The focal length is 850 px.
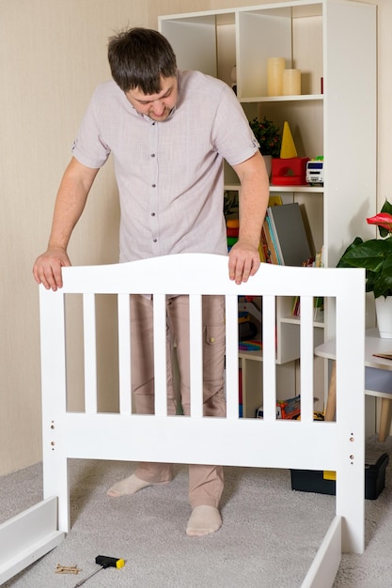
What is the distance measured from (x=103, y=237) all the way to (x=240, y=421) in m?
1.11

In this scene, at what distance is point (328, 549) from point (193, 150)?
974 millimetres

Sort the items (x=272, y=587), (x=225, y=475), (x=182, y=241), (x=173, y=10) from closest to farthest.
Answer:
1. (x=272, y=587)
2. (x=182, y=241)
3. (x=225, y=475)
4. (x=173, y=10)

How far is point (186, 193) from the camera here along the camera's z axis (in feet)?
6.91

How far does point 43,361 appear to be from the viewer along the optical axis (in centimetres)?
208

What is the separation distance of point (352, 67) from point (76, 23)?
88 centimetres

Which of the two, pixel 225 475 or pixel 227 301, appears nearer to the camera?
pixel 227 301

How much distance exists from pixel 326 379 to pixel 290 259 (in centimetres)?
40

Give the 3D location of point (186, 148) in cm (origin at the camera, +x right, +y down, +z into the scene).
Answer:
(-2, -35, 207)

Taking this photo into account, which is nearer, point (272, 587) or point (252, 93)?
point (272, 587)

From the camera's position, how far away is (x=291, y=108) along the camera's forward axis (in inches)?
115

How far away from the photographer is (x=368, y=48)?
2660mm

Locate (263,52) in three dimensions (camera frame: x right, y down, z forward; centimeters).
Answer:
(22, -80, 279)

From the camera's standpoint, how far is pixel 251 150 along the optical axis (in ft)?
6.76

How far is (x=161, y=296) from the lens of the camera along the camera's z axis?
1.99 meters

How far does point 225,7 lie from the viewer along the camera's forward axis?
305 centimetres

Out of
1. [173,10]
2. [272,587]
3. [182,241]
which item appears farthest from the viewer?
[173,10]

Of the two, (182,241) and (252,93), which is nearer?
(182,241)

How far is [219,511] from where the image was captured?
7.35 feet

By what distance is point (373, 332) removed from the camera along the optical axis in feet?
8.89

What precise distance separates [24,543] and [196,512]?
1.46 feet

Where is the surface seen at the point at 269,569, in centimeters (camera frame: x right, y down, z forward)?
(16, 62, 189)

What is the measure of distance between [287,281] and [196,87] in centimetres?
53
